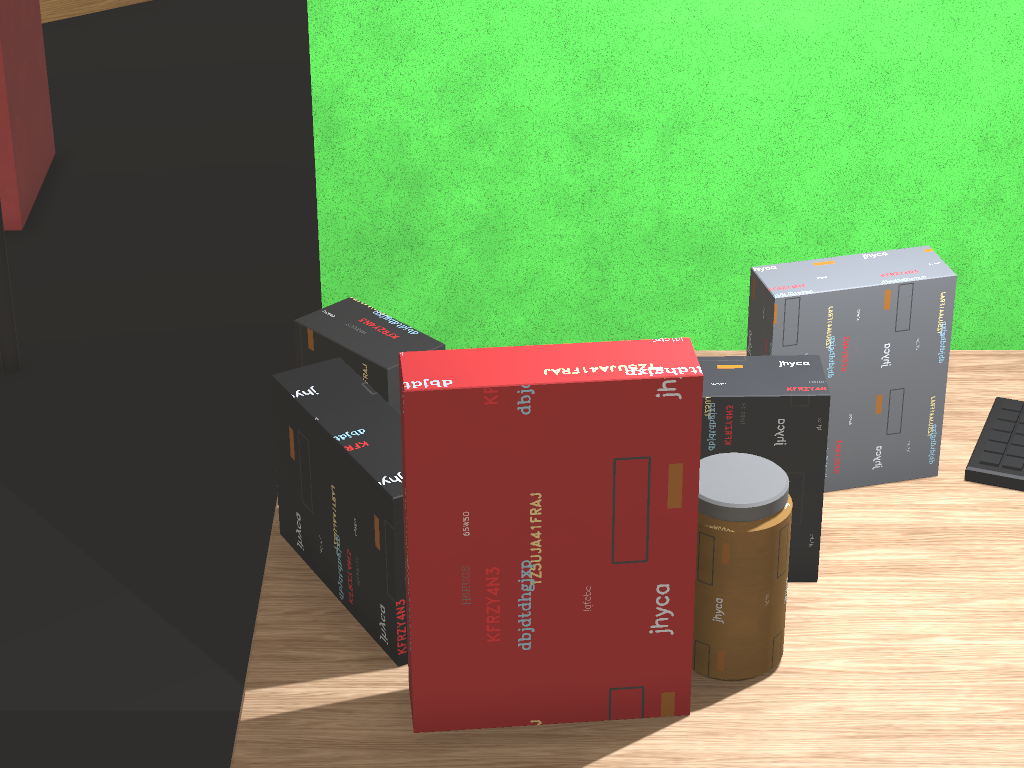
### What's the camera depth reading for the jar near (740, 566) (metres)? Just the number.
1.7

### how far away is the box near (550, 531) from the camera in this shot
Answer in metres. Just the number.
1.6

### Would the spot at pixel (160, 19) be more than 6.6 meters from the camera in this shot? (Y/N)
N.

